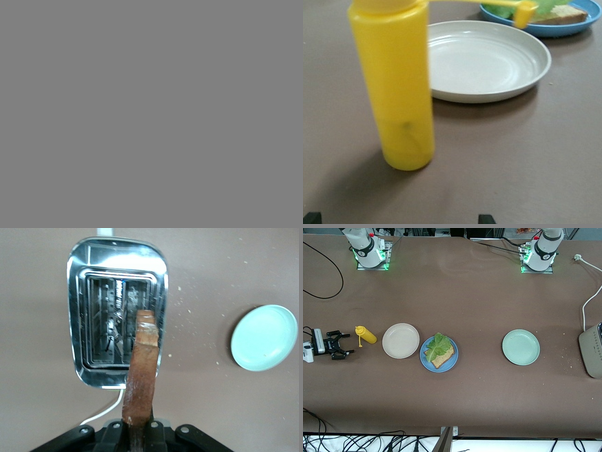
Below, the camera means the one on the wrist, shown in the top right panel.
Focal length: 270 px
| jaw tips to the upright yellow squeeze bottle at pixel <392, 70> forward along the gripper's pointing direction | 16mm |
